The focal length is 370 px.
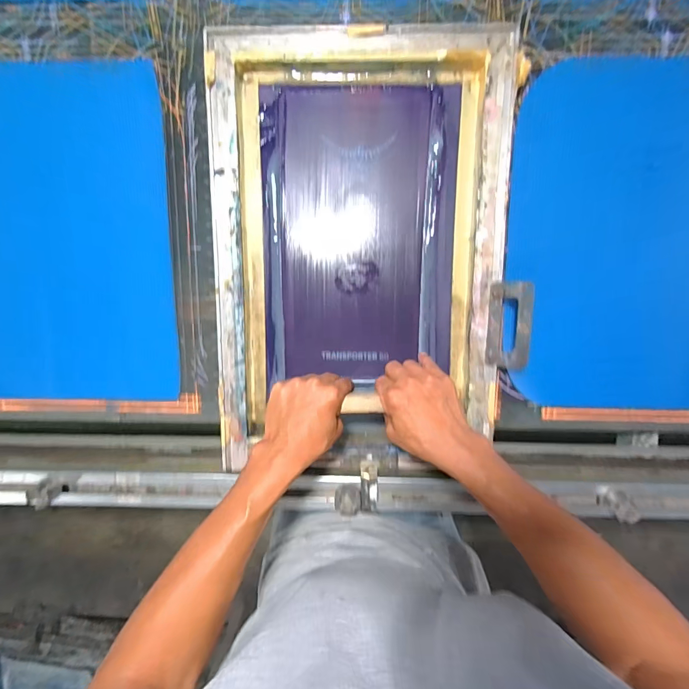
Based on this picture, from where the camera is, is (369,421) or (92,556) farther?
(92,556)

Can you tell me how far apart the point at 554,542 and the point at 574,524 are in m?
0.025

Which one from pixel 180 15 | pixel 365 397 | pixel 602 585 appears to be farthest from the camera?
pixel 180 15

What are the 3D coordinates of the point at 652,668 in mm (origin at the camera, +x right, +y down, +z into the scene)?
(234, 246, 282)

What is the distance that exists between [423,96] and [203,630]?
0.643 meters

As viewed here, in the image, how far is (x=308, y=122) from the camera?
498 mm

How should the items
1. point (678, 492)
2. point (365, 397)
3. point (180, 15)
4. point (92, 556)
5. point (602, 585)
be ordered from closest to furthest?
point (602, 585) < point (365, 397) < point (180, 15) < point (678, 492) < point (92, 556)

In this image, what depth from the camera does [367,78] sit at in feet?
1.582

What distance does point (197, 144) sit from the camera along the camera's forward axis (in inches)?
19.97

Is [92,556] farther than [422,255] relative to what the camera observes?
Yes

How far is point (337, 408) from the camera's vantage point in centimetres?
41.3

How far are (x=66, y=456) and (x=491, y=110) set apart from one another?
78.0 cm

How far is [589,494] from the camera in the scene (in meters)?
0.550

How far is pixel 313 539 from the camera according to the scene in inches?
21.03

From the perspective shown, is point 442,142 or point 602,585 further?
point 442,142

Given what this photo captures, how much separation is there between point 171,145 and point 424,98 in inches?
13.69

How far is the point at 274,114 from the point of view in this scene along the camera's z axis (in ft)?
1.632

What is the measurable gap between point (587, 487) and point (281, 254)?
565mm

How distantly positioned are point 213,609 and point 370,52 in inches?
24.89

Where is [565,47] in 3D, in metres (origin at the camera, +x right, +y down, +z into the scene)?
(0.283, -0.380, 0.476)

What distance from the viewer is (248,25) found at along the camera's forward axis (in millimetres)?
468

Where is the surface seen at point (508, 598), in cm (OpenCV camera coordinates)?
(15.5, 24.1, 35.1)

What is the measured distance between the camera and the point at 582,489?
1.812ft
